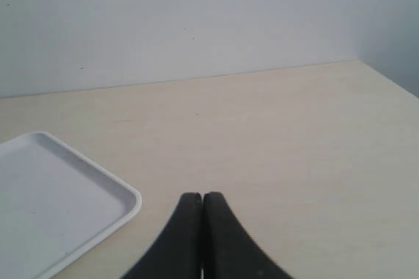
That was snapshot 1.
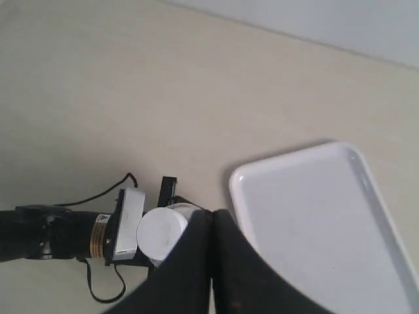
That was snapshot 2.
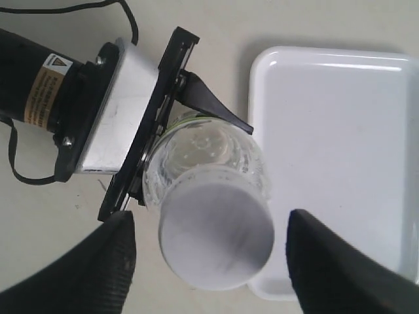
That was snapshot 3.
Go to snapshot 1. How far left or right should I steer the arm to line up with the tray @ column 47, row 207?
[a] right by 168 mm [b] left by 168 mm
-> b
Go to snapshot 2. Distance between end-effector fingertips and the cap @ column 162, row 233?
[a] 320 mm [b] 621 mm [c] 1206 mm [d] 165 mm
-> d
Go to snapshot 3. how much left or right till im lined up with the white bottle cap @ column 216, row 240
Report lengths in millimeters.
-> right by 1 mm
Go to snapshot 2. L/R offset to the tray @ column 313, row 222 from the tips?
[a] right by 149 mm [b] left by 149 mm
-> a
